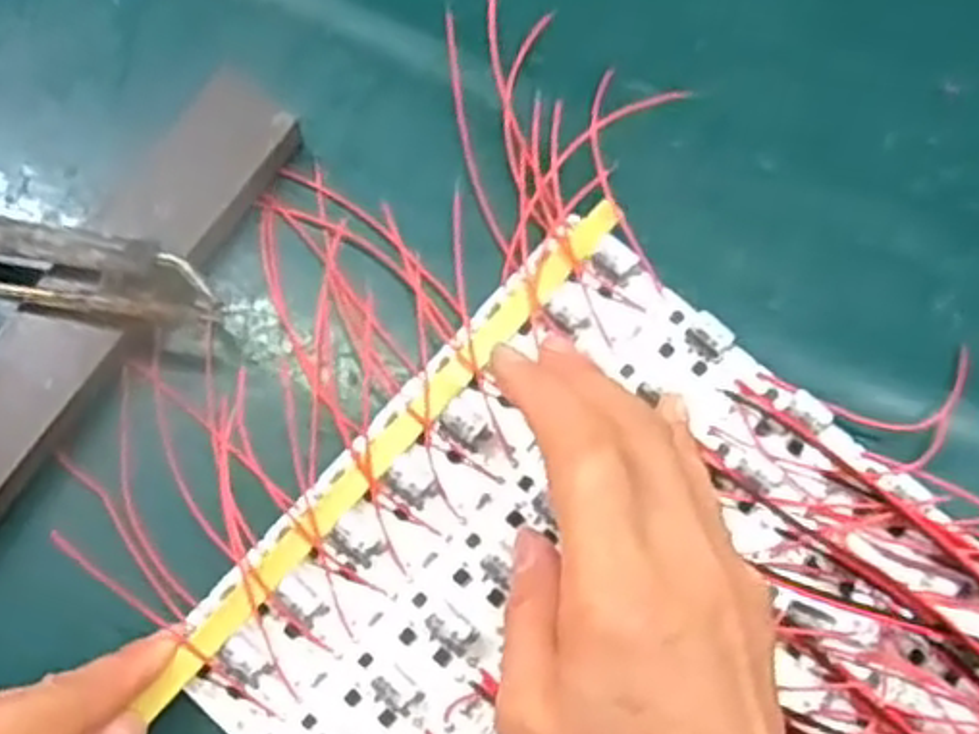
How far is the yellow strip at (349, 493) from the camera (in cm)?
35.4
